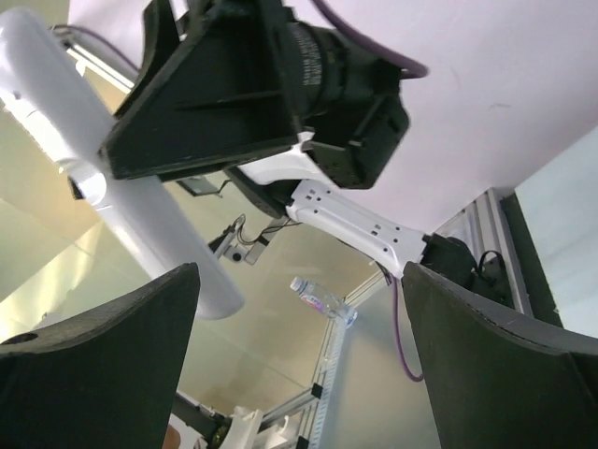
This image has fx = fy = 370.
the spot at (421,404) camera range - 54 cm
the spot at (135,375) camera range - 9 cm
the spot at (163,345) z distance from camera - 11 cm
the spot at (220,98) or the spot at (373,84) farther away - the spot at (373,84)
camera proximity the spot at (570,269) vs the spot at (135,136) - the spot at (135,136)
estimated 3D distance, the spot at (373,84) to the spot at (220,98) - 14 cm
